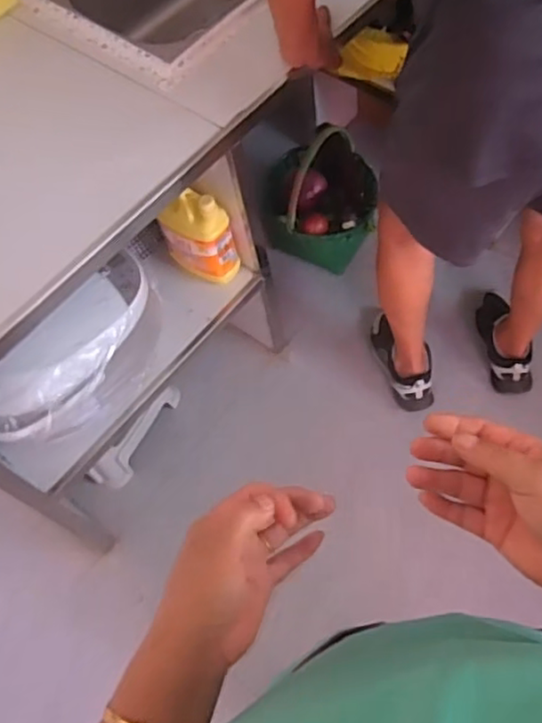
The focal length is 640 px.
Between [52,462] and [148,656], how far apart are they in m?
0.971

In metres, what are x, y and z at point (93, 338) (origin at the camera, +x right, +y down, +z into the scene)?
(-0.277, -0.039, 1.060)

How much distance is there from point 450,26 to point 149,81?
0.577 meters

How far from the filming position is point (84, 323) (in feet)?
3.550

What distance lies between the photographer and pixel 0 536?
148.2 cm

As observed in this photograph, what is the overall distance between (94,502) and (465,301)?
103.3 centimetres

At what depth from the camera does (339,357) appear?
157.8 cm

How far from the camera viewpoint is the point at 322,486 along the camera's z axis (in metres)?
1.547

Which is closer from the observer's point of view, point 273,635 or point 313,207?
point 273,635

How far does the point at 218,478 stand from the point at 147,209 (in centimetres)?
82.0

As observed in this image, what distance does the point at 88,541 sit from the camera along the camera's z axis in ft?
4.611

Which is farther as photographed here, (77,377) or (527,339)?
(527,339)

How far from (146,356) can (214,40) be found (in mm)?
571

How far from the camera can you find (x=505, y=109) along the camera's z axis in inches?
28.17

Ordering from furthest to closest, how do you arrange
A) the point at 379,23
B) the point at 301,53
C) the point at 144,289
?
the point at 379,23 → the point at 144,289 → the point at 301,53

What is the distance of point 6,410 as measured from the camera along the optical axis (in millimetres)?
1075

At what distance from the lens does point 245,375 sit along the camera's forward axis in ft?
5.273

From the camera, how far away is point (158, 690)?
375mm

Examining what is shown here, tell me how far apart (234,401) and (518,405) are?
0.691 m

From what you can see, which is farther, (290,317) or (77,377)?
(290,317)

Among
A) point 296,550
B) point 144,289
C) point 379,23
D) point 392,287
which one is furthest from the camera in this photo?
point 379,23

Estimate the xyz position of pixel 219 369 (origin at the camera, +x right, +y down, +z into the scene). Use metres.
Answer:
(-0.120, 0.017, 1.599)

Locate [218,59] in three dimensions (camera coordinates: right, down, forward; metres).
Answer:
(-0.087, -0.530, 1.127)
